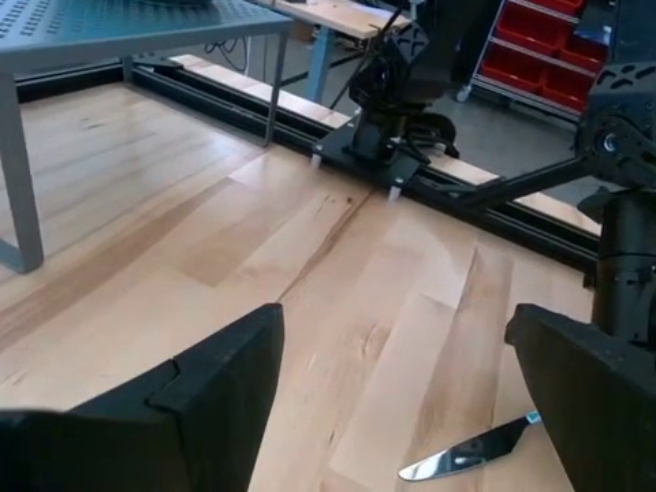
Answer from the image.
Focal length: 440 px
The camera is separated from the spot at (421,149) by 66.3 cm.
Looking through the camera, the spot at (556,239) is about 50.6 cm away.
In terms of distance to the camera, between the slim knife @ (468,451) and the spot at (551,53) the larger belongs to the spot at (551,53).
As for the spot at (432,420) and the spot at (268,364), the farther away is the spot at (432,420).
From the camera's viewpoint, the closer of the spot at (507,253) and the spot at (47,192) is the spot at (47,192).
